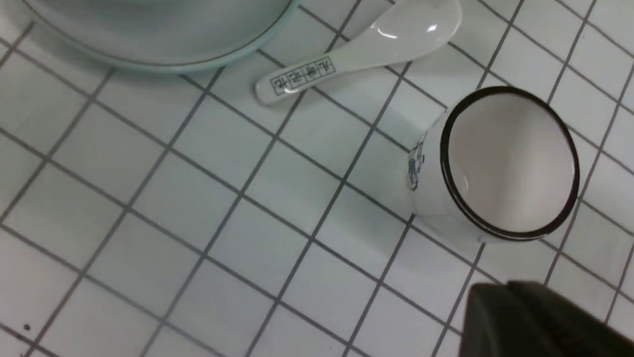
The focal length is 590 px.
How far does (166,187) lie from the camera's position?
31.7cm

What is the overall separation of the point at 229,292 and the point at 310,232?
57 millimetres

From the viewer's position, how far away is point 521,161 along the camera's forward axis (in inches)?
12.80

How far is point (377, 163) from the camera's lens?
1.173ft

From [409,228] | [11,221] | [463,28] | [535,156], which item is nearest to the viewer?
[11,221]

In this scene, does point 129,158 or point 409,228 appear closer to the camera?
point 129,158

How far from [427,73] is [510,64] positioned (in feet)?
0.207

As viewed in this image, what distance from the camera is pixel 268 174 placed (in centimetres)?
33.6

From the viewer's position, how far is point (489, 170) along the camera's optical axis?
1.130ft

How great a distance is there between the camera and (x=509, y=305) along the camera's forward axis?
0.101 metres

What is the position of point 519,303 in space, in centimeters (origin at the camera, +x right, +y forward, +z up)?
(3.4, 10.1, -2.1)

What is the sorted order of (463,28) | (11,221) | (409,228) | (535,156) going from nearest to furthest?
1. (11,221)
2. (535,156)
3. (409,228)
4. (463,28)

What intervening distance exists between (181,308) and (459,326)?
0.162 m

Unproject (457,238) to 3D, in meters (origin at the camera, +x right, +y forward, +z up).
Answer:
(0.086, 0.364, -0.037)

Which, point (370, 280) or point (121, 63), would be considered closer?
point (121, 63)

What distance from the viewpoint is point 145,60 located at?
0.311 m

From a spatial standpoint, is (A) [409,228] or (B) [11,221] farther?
(A) [409,228]

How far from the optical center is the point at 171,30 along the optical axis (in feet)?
1.055

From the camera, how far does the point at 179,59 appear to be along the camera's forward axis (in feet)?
1.038

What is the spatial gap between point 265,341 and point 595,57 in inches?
11.90

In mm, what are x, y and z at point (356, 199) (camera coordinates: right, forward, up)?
(23, 349, -12)

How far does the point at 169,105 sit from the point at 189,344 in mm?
130

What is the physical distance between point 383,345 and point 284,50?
0.181 m
